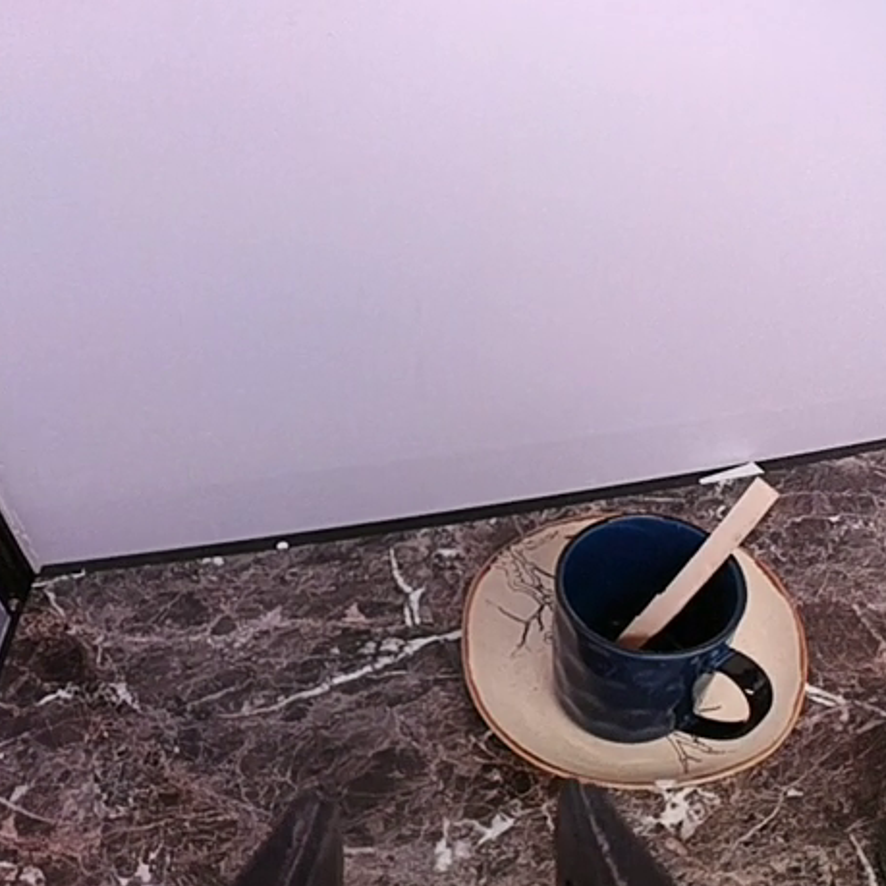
For the next grasp on the saucer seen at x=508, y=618, shift left or shift right? Return JSON.

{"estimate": "right"}

Give the straight-line distance between the dark blue mug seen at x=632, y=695 and the tool tip. Report lengths in centimeters. Return JSON.

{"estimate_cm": 21.0}

What forward advance puts the fingertips level with the saucer in centimeters? Return JSON.

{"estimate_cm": 24.9}

